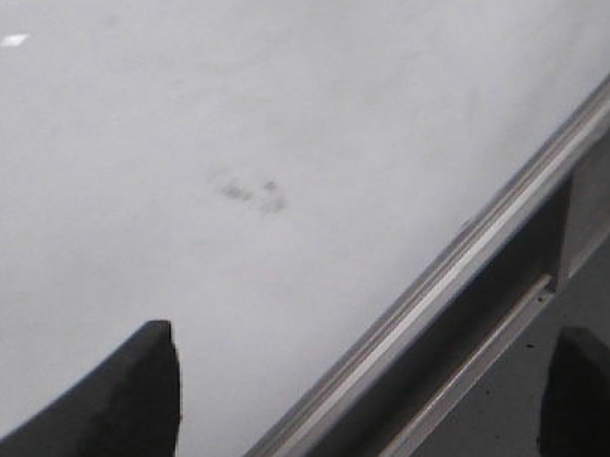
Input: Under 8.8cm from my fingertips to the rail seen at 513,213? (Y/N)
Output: N
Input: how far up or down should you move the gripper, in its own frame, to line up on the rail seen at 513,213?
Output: 5.9cm down
